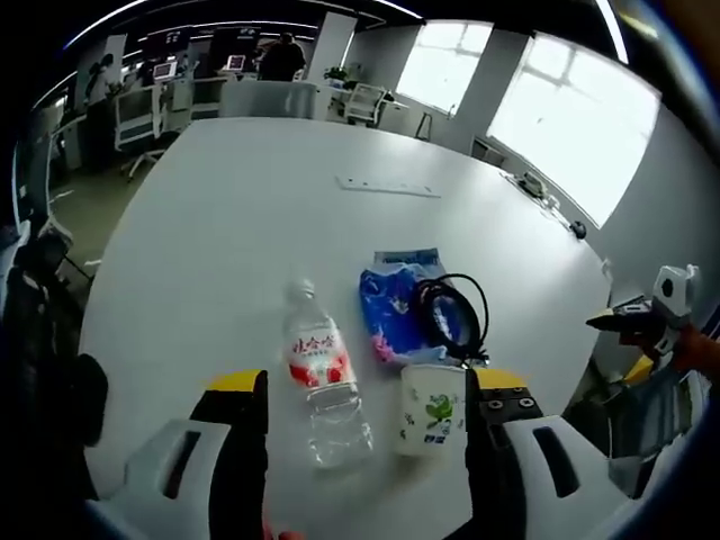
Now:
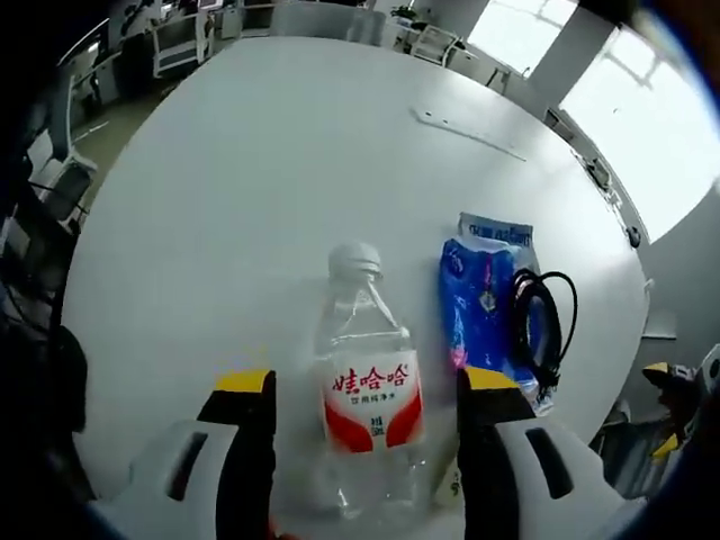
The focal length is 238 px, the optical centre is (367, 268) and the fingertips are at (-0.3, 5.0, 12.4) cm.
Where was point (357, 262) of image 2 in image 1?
[299, 287]
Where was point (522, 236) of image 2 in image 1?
[429, 258]
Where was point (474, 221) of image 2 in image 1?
[386, 255]
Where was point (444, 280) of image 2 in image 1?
[365, 299]
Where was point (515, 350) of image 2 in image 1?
[432, 336]
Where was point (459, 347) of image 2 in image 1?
[384, 342]
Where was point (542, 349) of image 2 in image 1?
[464, 335]
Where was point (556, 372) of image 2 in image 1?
[481, 349]
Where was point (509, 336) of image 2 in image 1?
[423, 327]
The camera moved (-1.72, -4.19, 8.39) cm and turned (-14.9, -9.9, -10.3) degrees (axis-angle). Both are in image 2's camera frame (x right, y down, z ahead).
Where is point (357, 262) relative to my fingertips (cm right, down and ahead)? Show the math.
In image 1: (299, 287)
Lens distortion: small
With the camera's turn undone = (299, 287) rotated by (14.9, 9.9, 10.3) degrees = (344, 216)
Shift in y = 216 − 262 = -46 px
Pixels from centre = 216 − 268 = -52 px
Depth = (focal length × move down − pixels from centre × move ahead) / shift = (238 × (-4.19) − (-52) × 8.39) / (-46) = (-997.22 − (-436.28)) / (-46) = -560.94 / (-46) = 12.2 cm
Right of the camera = (x − centre x) × depth / focal length = (357 − 367) × 12.2 / 238 = -0.5 cm
Down from the camera = (y − centre y) × depth / focal length = (262 − 268) × 12.2 / 238 = -0.3 cm
From the fingertips = (right, down, depth) − fingertips = (-0.5, -0.3, 12.2) − (-0.3, 5.0, 12.4) = (-0.2, -5.3, -0.2) cm
Would the fingertips close on that exact spot? no
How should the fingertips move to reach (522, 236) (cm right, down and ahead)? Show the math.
In image 1: (429, 258)
Lens distortion: too large to triangulate
Depth ≈ 22.3 cm
Right of the camera ≈ 17.3 cm
Down from the camera ≈ -3.5 cm
From the fingertips = (right, down, depth) − fingertips = (17.3, -3.5, 22.3) − (-0.3, 5.0, 12.4) = (17.6, -8.5, 9.9) cm
Would the fingertips close on that exact spot? no
